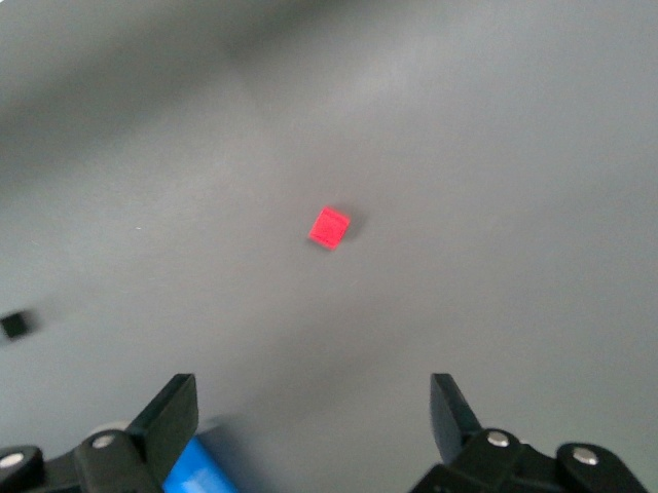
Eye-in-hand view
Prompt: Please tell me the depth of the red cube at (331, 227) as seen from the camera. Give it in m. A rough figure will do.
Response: ~0.50m

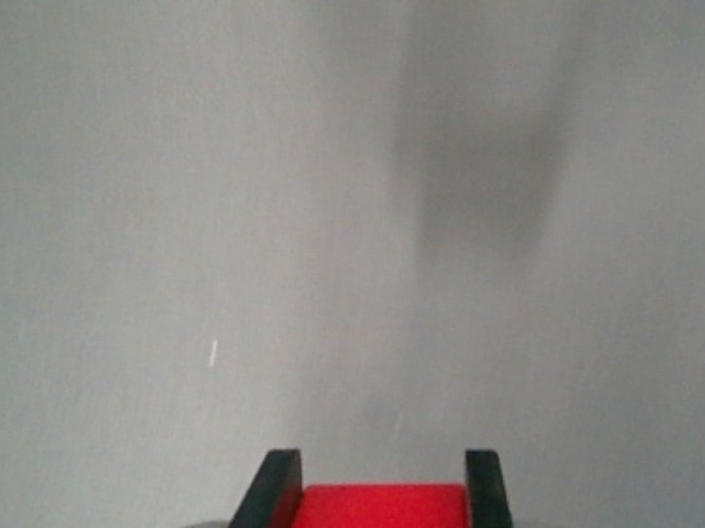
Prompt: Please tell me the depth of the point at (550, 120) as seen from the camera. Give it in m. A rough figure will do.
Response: ~0.22m

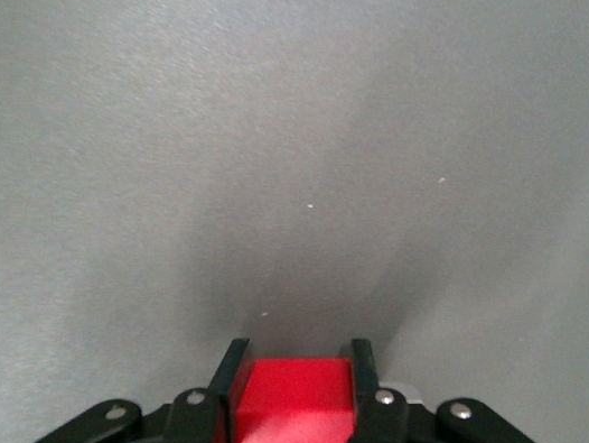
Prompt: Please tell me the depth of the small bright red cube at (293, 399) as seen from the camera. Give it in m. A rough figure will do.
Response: ~0.13m

